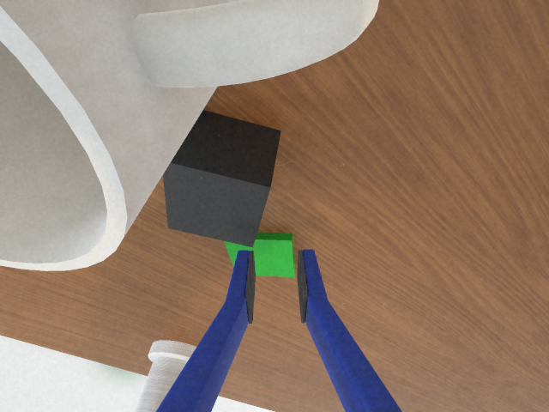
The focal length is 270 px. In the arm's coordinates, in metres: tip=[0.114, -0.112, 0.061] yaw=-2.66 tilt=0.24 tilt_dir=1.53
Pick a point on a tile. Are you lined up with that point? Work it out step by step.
Tile: at (269, 254)
Spot straight below the gripper: (285, 191)
Error right in the image ≈ -0.010 m
Error up in the image ≈ -0.060 m
Image right, in the arm's axes = (cos(yaw), sin(yaw)) = (cos(-2.66), sin(-2.66)) = (-0.886, -0.463)
Image up, in the arm's axes = (-sin(yaw), cos(yaw)) = (0.463, -0.886)
Move = error right * image right + error up * image up = -0.010 * (-0.886, -0.463) + (-0.060) * (0.463, -0.886) = (-0.019, 0.058) m
Target = tip + move = (0.114, -0.112) + (-0.019, 0.058) = (0.095, -0.054) m
Length of the move = sqrt((-0.019)^2 + 0.058^2) = 0.061 m
Lined up (within 0.02 m)? 0.061 >= 0.02, so no
